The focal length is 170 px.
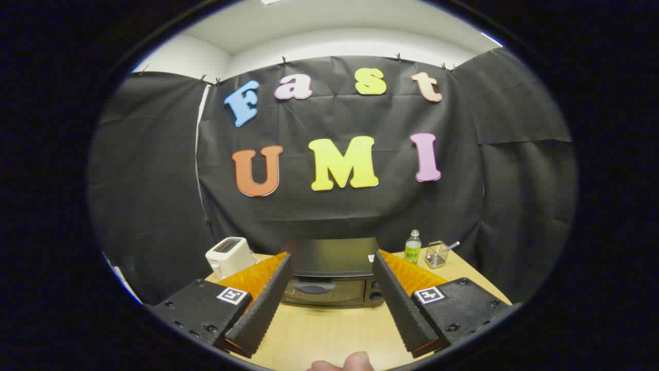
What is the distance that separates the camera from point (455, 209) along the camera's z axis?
819 mm

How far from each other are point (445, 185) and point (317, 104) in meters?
0.92

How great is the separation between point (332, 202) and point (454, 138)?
2.944 ft

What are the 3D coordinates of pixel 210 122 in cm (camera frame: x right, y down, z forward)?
(-85.6, -52.2, 80.6)

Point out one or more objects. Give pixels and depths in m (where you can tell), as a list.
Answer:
- wire basket [436, 254]
- black toaster oven [332, 273]: 0.366 m
- wooden table [329, 329]
- green-labelled bottle [412, 247]: 0.516 m
- white pop-up toaster [230, 255]: 0.460 m

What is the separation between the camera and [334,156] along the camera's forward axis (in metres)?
0.84

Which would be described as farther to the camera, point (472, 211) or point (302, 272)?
point (472, 211)

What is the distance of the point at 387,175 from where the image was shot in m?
0.83

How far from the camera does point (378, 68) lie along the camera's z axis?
80.9 centimetres

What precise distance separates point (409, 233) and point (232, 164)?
43.71 inches

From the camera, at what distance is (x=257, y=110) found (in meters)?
0.83

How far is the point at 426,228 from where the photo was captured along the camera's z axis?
0.83 metres

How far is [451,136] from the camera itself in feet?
2.63

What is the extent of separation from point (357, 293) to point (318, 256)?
0.559ft

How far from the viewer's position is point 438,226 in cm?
82.8

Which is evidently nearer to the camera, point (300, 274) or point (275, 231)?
point (300, 274)

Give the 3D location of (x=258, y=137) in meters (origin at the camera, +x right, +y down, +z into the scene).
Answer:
(-0.430, -0.333, 0.833)
